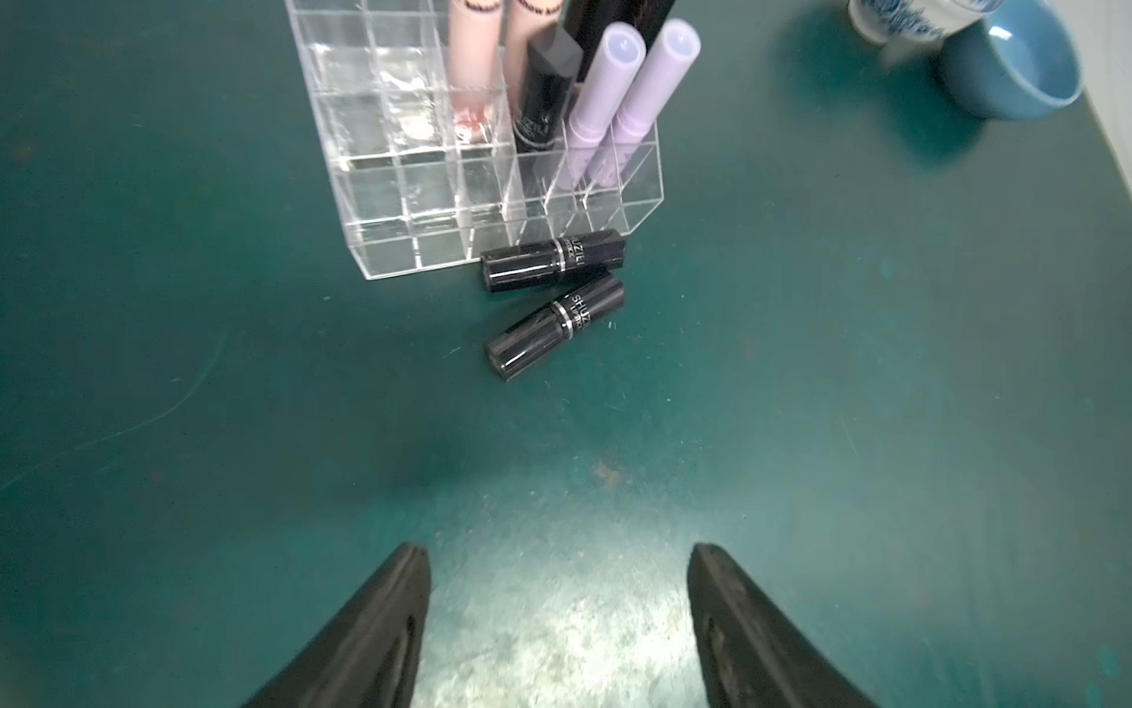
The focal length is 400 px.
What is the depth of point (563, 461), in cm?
19.2
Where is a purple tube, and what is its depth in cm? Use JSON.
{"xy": [674, 52], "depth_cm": 14.7}
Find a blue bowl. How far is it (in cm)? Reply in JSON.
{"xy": [1008, 72], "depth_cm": 30.3}
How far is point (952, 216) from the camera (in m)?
0.31
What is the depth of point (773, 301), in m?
0.25
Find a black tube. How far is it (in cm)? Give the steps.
Position in the image: (552, 325)
Edge pixels: (492, 365), (619, 282)
Size in pixels = √((619 - 492)² + (365 - 282)²) = 152 px
Actual size ≈ 7.6 cm
Depth = focal length · actual size / size in pixels = 400 · 7.6 / 152 = 20.0 cm
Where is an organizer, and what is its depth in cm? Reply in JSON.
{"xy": [504, 202], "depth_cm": 20.2}
